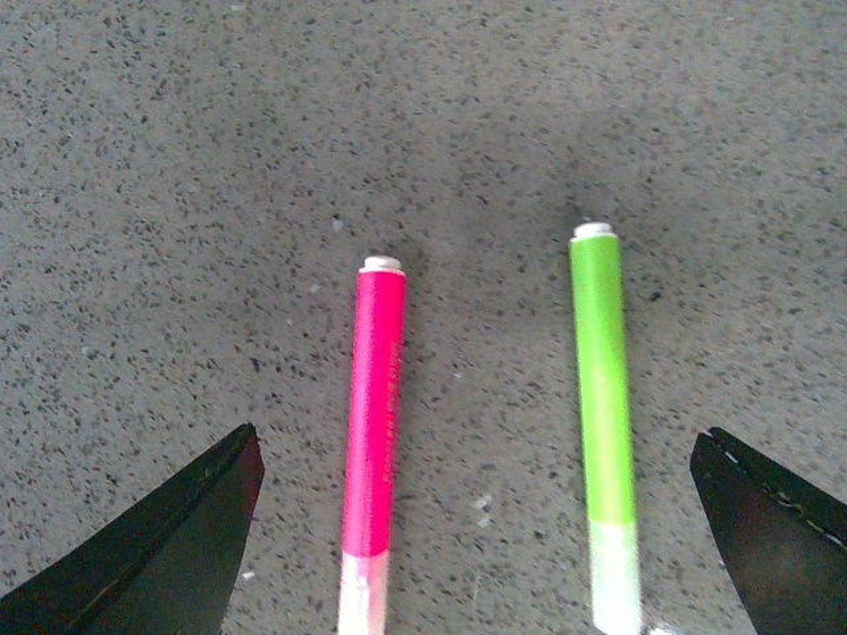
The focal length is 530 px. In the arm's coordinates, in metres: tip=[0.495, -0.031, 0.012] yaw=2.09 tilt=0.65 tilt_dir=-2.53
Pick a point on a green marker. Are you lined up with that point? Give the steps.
Green marker: at (596, 250)
Where the gripper would land if it went straight down: (462, 420)
Offset right in the picture ≈ 0.042 m
Offset up in the picture ≈ 0.055 m
Picture right, in the arm's axes = (cos(yaw), sin(yaw)) = (cos(2.09), sin(2.09)) = (-0.496, 0.868)
Picture up, in the arm's axes = (-sin(yaw), cos(yaw)) = (-0.868, -0.496)
Move = offset right × picture right + offset up × picture up = 0.042 × (-0.496, 0.868) + 0.055 × (-0.868, -0.496) = (-0.069, 0.009) m
New position = tip + move = (0.495, -0.031) + (-0.069, 0.009) = (0.426, -0.022) m
Distance to move = √((-0.069)² + 0.009²) = 0.070 m
Lined up (within 0.02 m)? 0.070 ≥ 0.02, so no
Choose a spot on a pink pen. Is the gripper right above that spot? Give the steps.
Pink pen: at (380, 290)
Where the gripper would land if it went straight down: (462, 420)
Offset right in the picture ≈ -0.027 m
Offset up in the picture ≈ 0.041 m
Picture right, in the arm's axes = (cos(yaw), sin(yaw)) = (cos(2.09), sin(2.09)) = (-0.496, 0.868)
Picture up, in the arm's axes = (-sin(yaw), cos(yaw)) = (-0.868, -0.496)
Move = offset right × picture right + offset up × picture up = -0.027 × (-0.496, 0.868) + 0.041 × (-0.868, -0.496) = (-0.022, -0.044) m
New position = tip + move = (0.495, -0.031) + (-0.022, -0.044) = (0.473, -0.075) m
Distance to move = √((-0.022)² + (-0.044)²) = 0.049 m
Lined up (within 0.02 m)? 0.049 ≥ 0.02, so no
